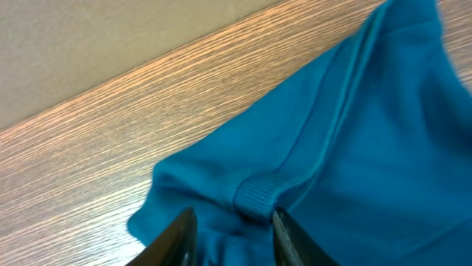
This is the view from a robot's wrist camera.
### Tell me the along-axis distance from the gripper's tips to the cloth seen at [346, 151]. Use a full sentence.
The approach-axis offset between the TCP and the cloth seen at [346, 151] is 0.042 meters.

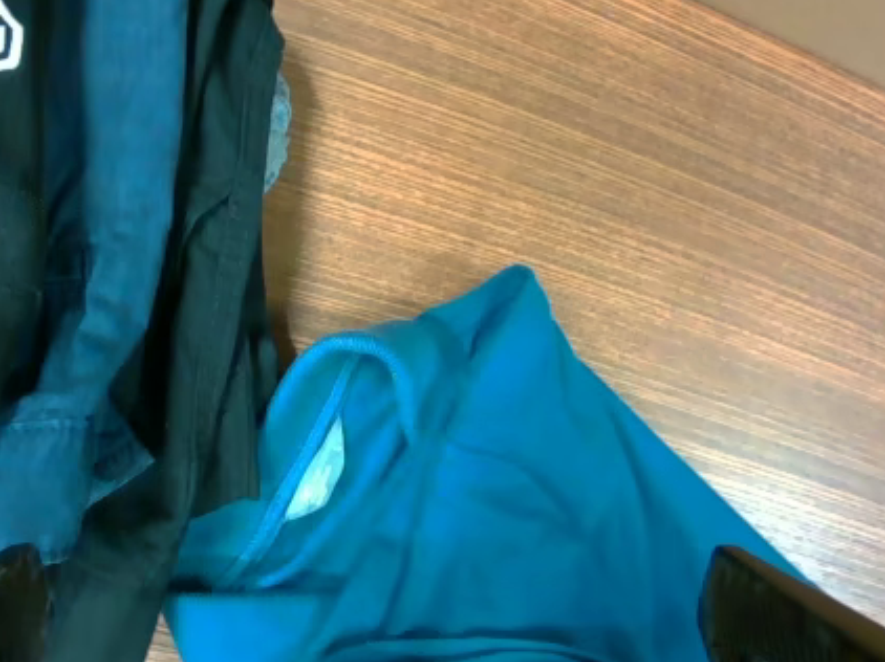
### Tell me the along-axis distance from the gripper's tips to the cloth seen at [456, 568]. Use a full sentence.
The approach-axis offset between the TCP and the cloth seen at [456, 568] is 0.152 meters.

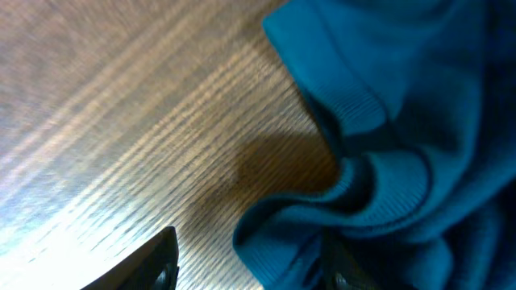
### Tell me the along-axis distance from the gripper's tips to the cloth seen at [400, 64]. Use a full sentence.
The approach-axis offset between the TCP and the cloth seen at [400, 64] is 0.037 meters.

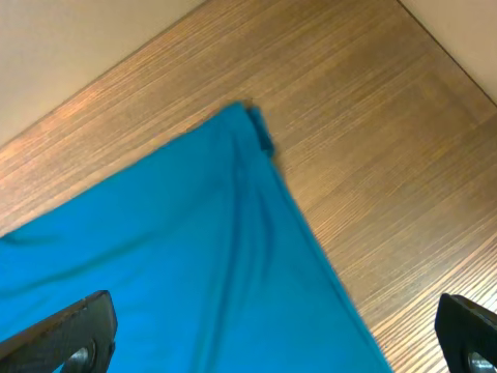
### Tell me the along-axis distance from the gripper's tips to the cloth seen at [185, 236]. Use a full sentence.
The approach-axis offset between the TCP and the cloth seen at [185, 236] is 0.303 meters.

